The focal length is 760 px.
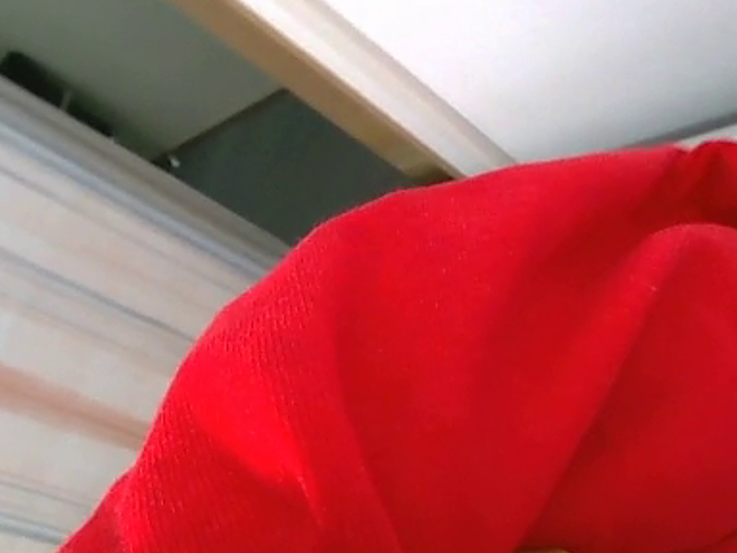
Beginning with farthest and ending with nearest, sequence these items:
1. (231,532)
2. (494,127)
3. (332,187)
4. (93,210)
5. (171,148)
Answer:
(171,148), (332,187), (93,210), (494,127), (231,532)

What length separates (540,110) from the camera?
2.239 feet

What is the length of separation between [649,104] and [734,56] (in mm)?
84

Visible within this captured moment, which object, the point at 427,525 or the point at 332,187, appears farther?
the point at 332,187

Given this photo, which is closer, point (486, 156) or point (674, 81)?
point (674, 81)

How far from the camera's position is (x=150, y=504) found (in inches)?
2.48

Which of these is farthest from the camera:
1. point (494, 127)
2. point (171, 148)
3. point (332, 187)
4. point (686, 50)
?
point (171, 148)

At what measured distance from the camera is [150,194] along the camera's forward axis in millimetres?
810

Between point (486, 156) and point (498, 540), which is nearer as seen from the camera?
point (498, 540)

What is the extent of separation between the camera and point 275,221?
2.765m

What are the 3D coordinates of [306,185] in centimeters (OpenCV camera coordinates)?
(-22.5, -32.9, 272.0)

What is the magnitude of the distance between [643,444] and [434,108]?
0.658 m

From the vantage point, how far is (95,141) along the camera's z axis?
77.6cm

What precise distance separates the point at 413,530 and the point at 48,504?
0.750 meters

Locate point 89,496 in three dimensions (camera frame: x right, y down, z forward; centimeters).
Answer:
(-27.7, 21.8, 74.8)

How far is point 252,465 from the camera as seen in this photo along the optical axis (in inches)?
2.52

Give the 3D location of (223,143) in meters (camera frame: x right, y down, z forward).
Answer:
(-0.681, -0.627, 3.538)

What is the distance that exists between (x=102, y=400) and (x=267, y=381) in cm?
76.2

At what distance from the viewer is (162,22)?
300.2cm

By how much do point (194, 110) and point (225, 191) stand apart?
1.731 ft

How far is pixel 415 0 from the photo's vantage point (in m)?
0.598

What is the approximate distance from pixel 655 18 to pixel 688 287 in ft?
1.728

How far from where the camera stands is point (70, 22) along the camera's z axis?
311.9 cm
